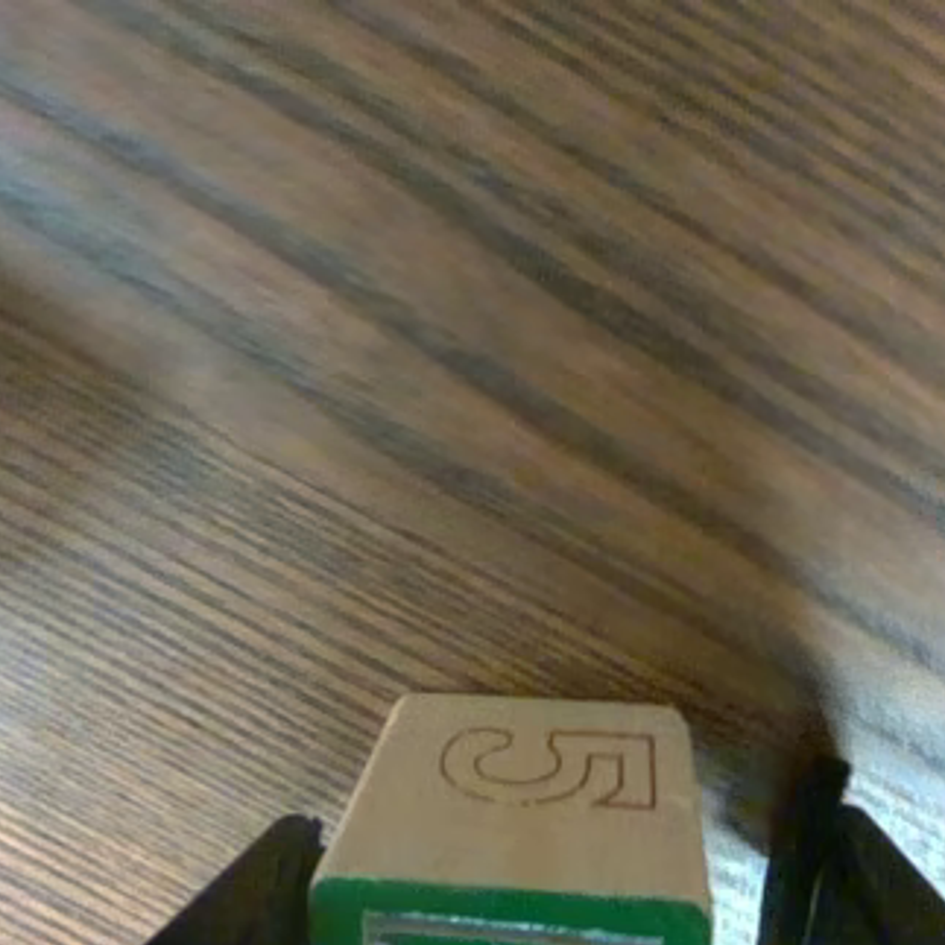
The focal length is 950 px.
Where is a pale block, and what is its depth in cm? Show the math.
Location: (510, 882)
Opposite edges: (317, 874), (706, 874)
Size in pixels = 706 - 317 = 389 px
True size: about 3.0 cm
Depth = focal length * true size / size in pixels = 950 * 3.0 / 389 = 7.3 cm
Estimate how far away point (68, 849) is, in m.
0.110
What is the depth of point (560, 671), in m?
0.098
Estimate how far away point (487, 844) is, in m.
0.077
